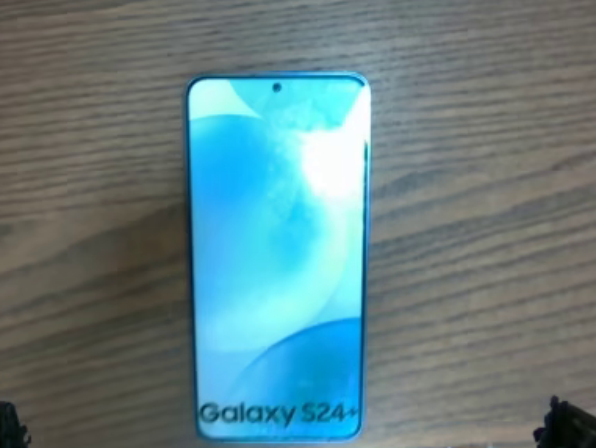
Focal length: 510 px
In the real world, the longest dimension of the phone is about 6.2 inches.
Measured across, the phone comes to 2.9 inches.
